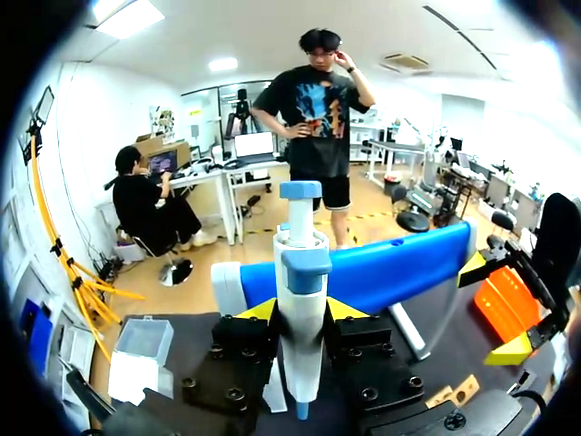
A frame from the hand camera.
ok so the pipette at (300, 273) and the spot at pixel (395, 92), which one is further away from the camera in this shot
the spot at pixel (395, 92)

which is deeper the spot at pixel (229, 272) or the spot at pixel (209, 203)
the spot at pixel (209, 203)

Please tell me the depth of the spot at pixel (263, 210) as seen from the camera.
8.0 feet

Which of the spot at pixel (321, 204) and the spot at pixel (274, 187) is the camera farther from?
the spot at pixel (274, 187)

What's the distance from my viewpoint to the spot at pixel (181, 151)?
8.4 feet

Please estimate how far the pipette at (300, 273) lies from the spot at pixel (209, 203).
9.8 feet

